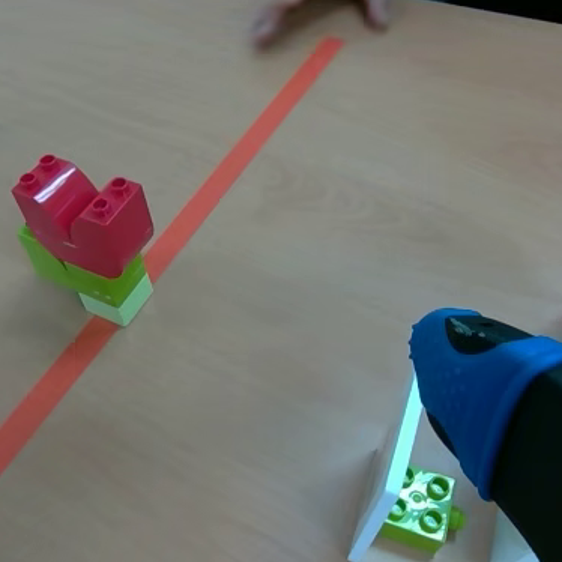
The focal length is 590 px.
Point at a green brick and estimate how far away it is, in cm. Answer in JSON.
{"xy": [424, 513], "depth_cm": 27.3}
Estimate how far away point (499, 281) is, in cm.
36.9
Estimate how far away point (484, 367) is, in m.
0.095
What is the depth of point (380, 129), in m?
0.458
